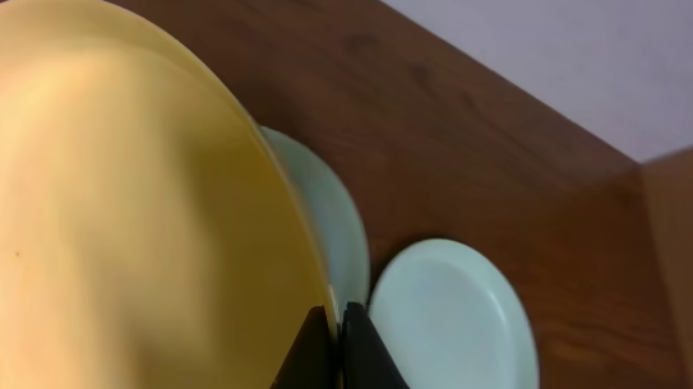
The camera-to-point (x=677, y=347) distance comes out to 56.6 centimetres.
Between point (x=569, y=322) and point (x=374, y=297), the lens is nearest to point (x=374, y=297).
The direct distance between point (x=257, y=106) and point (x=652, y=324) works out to 57.1 centimetres.
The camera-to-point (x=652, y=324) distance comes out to 55.6 centimetres.
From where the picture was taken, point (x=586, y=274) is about 51.8 centimetres away.
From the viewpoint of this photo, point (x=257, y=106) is 35.1 centimetres away.
